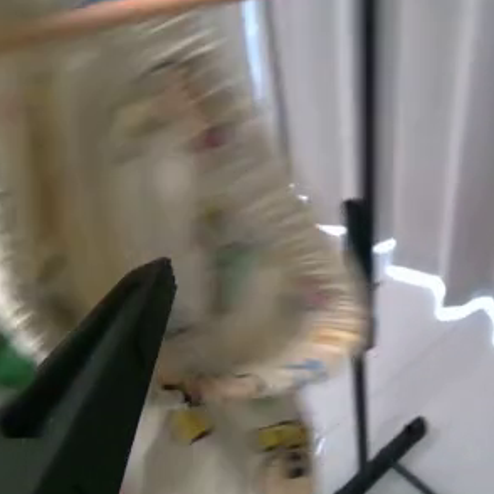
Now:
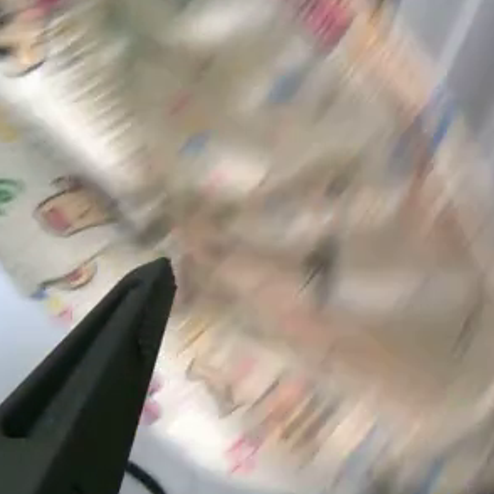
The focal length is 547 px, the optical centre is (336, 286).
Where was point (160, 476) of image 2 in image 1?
out of view
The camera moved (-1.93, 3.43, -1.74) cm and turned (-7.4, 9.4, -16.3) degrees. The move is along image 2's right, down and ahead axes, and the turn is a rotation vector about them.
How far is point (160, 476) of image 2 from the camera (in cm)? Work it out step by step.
Match in image 1: out of view, so can't triangulate
Depth: about 110.7 cm
